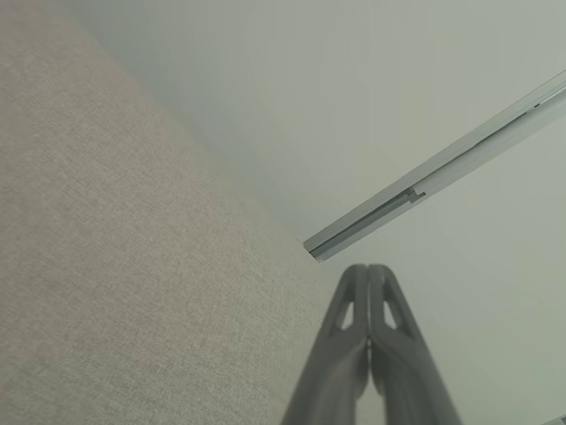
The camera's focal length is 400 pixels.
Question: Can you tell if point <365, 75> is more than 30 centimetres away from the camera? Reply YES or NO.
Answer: YES.

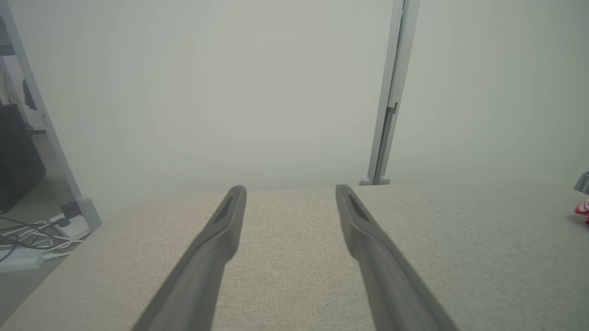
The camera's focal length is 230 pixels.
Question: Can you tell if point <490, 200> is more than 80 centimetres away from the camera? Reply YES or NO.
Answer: NO.

